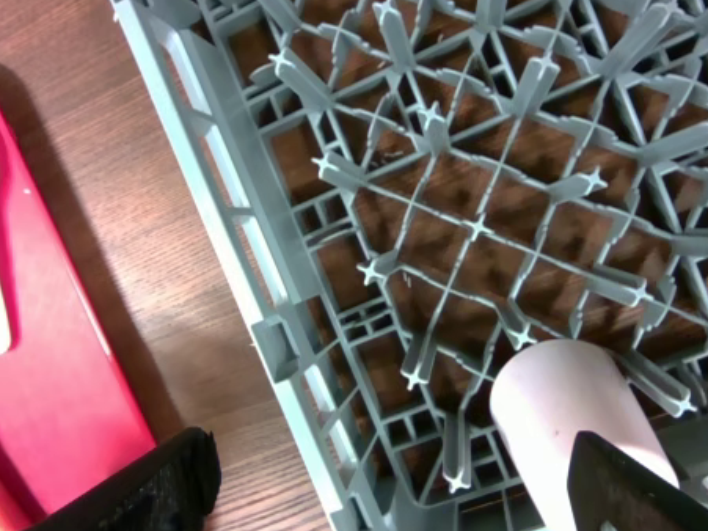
Question: Estimate the real-world distance between the spot at pixel (x=531, y=437) and the spot at pixel (x=620, y=423).
Answer: 3.9 centimeters

Question: Compare the spot at pixel (x=29, y=150) with the spot at pixel (x=620, y=423): which one is closer to the camera?
Answer: the spot at pixel (x=620, y=423)

Question: Relative to the spot at pixel (x=531, y=437), how far back does the spot at pixel (x=467, y=145) sit?
Answer: 7.0 centimeters

